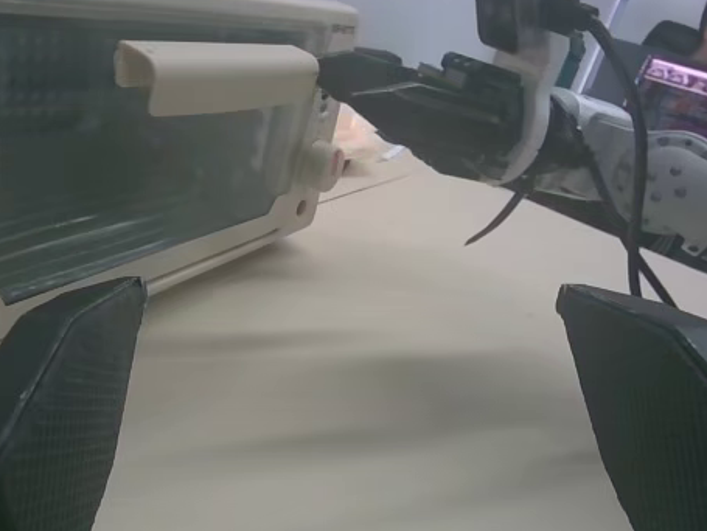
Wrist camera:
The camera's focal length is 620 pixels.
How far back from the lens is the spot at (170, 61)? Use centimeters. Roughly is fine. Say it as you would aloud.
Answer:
Twenty-three centimetres.
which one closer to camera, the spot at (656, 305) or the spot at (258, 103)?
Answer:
The spot at (656, 305).
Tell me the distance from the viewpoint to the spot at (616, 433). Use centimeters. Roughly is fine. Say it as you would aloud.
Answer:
Nine centimetres.
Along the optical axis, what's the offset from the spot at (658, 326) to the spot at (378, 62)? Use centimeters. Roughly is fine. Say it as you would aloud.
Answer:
Twenty-three centimetres.
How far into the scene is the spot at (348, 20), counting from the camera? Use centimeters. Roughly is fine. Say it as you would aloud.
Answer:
Thirty-six centimetres.
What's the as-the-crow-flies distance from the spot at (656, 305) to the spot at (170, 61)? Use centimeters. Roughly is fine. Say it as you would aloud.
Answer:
Twenty centimetres.
